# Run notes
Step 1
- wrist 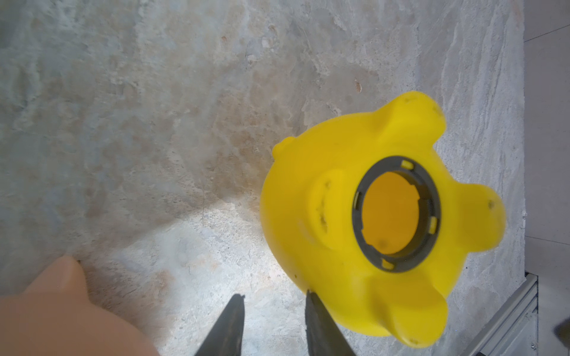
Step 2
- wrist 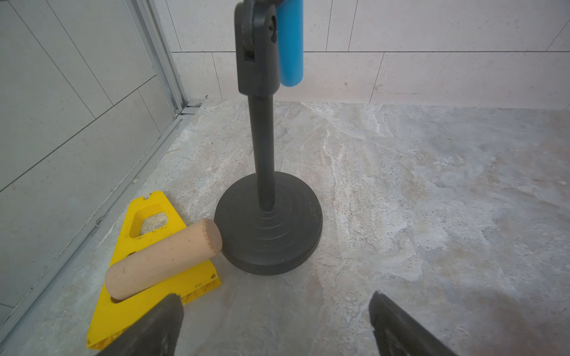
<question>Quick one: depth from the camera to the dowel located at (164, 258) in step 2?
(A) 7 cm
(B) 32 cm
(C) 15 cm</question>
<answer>C</answer>
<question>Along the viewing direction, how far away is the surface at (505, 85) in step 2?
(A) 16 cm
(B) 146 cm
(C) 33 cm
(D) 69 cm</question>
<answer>C</answer>
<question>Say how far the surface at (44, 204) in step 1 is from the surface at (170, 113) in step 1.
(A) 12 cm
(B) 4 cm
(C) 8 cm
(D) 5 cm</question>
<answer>C</answer>
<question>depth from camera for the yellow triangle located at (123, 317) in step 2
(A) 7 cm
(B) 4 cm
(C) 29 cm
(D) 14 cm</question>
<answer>D</answer>
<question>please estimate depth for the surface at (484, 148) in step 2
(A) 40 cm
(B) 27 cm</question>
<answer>B</answer>
